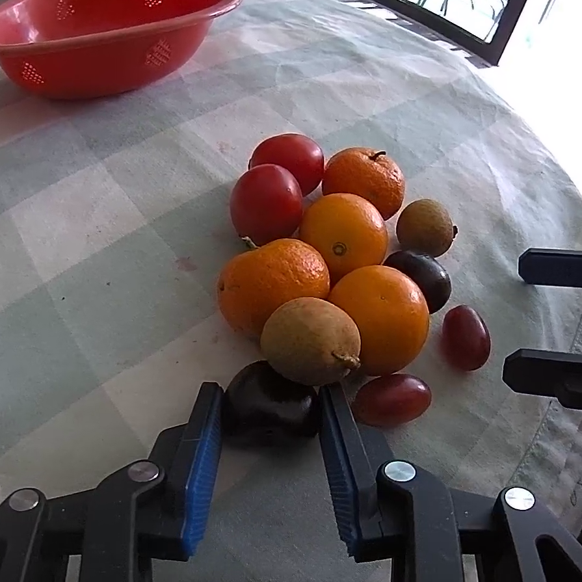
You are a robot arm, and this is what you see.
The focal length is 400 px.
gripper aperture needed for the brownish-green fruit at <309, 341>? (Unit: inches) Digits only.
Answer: 1.1
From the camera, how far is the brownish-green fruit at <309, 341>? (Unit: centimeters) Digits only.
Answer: 10.4
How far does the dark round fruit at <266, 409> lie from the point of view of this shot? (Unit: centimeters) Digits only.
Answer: 11.0
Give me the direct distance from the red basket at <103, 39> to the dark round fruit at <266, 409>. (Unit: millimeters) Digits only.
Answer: 184
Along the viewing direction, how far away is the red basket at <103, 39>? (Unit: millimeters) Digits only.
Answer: 158
